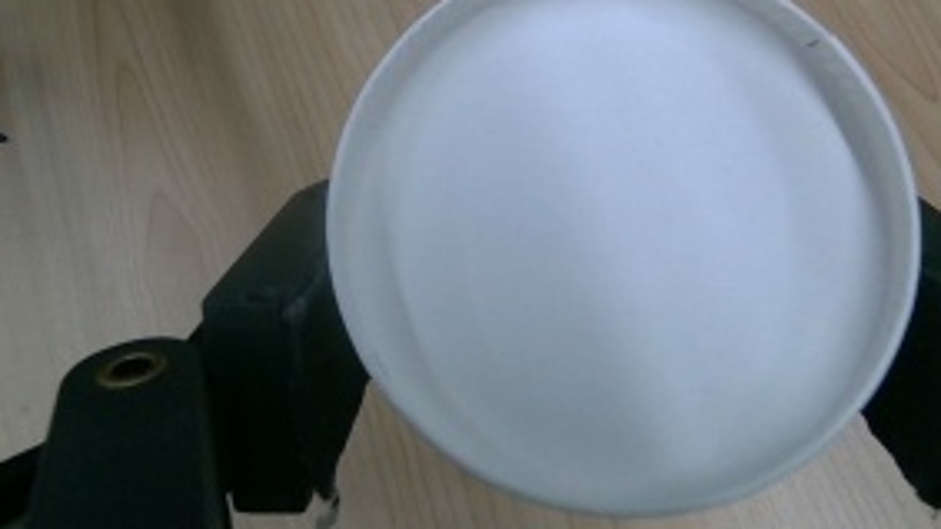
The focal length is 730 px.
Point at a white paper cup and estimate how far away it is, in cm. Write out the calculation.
Position in the image: (623, 227)
Opposite edges: (417, 24), (831, 439)
Size in pixels = √((831 − 417)² + (439 − 24)²) = 586 px
True size ≈ 6.0 cm
Distance = focal length × true size / size in pixels = 730 × 6.0 / 586 = 7.5 cm
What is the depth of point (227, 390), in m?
0.07
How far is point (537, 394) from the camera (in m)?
0.07
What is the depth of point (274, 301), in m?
0.07
